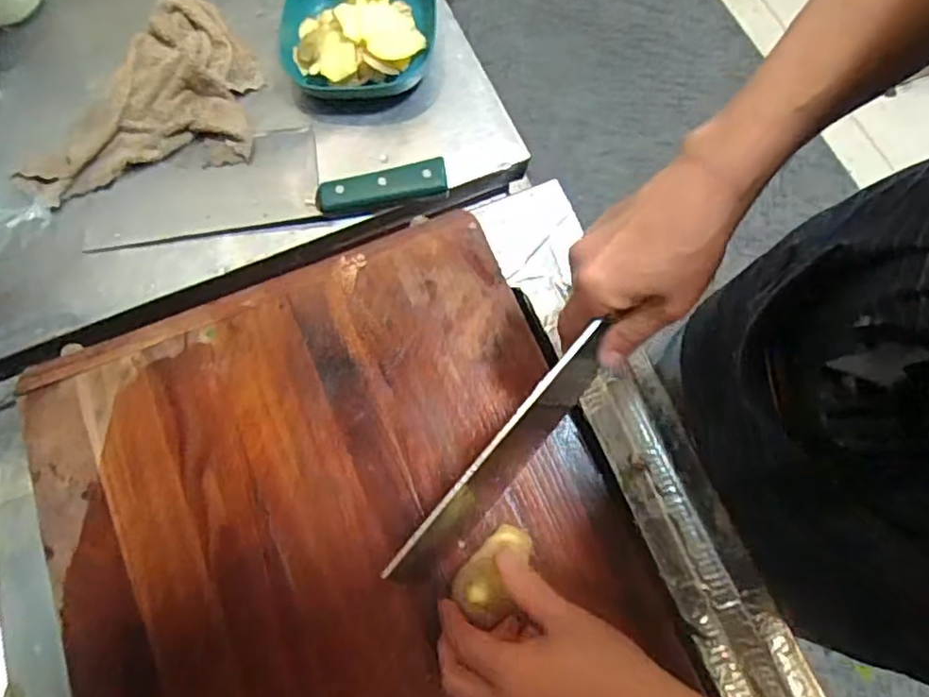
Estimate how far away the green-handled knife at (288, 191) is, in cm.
55.4
